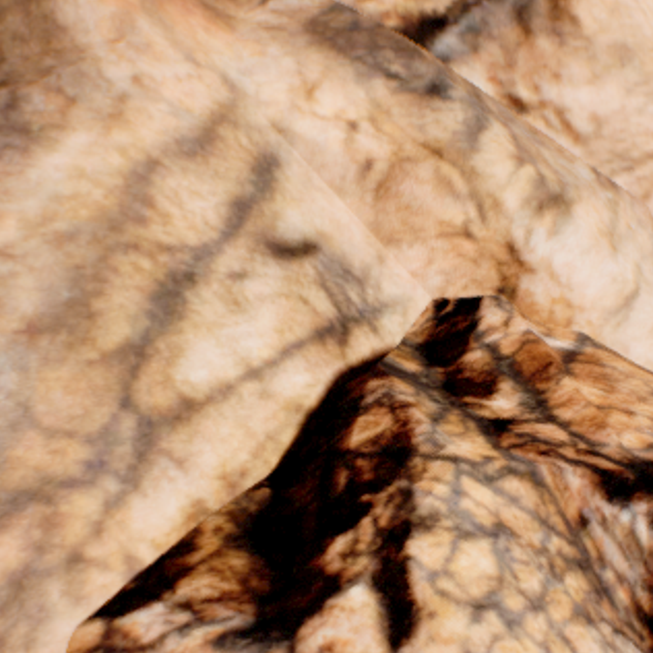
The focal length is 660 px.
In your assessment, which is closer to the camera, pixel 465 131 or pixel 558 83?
pixel 465 131

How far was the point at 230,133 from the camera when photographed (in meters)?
5.62

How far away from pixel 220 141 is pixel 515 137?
8.30ft

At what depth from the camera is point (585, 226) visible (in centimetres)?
580

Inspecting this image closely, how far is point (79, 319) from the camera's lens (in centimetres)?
424

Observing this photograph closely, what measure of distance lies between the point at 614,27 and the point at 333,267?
484cm

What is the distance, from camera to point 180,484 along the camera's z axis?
408 centimetres

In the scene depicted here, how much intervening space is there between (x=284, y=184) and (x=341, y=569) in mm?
3439

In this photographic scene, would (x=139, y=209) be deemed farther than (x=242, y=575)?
Yes

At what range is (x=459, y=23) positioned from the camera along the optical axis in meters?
7.78

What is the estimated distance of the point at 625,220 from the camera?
647cm

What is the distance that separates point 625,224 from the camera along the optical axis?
643cm

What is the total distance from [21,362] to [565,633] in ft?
10.9

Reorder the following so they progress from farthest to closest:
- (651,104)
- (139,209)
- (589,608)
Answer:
(651,104), (139,209), (589,608)

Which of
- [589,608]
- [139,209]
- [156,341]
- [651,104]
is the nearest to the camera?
[589,608]

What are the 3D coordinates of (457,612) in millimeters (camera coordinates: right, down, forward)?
(632, 1393, 2982)

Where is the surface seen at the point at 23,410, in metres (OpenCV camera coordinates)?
(-1.59, 0.49, 3.88)

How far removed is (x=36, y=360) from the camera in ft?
13.2

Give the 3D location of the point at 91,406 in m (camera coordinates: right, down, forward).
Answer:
(-1.29, 0.49, 4.01)

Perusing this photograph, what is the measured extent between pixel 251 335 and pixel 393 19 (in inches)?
179

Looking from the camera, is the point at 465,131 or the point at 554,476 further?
the point at 465,131

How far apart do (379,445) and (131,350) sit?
5.26 feet

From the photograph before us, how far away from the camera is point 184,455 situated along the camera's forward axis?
4178mm
